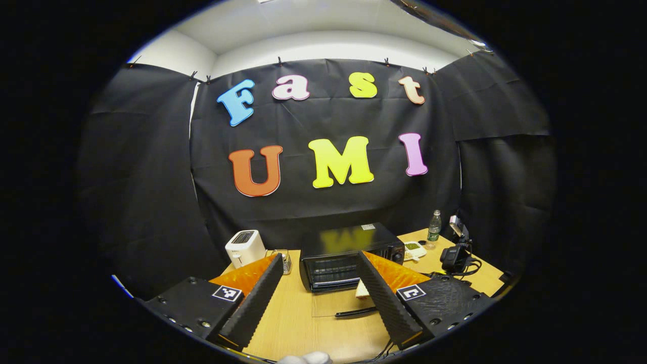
Out of the point at (419, 252) and the point at (406, 93), the one further from the camera is the point at (406, 93).
The depth of the point at (314, 211) is 81 cm.
The point at (444, 242) sits 58 cm from the camera.
The point at (220, 229) has a depth from the camera of 79 cm.
Along the camera's viewing axis, the point at (243, 283) is 8 cm out.
The direct distance between the point at (406, 93) and the point at (220, 229) works out to 152 cm.
The distance from the point at (243, 283) to the point at (274, 140) is 80 cm.
